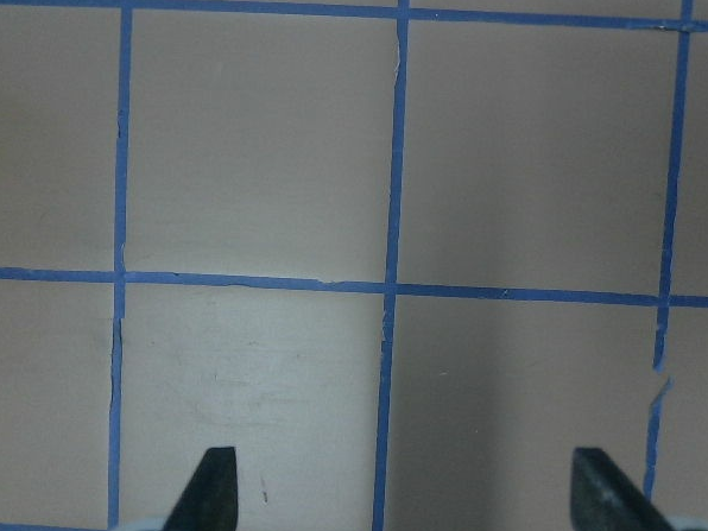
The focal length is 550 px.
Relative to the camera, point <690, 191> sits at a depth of 0.477m.
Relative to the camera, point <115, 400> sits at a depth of 0.495m.
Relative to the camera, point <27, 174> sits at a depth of 0.486m.
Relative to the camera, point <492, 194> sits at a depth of 0.481m.
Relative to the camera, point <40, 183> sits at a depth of 0.486m.
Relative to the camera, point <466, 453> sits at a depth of 0.493m.
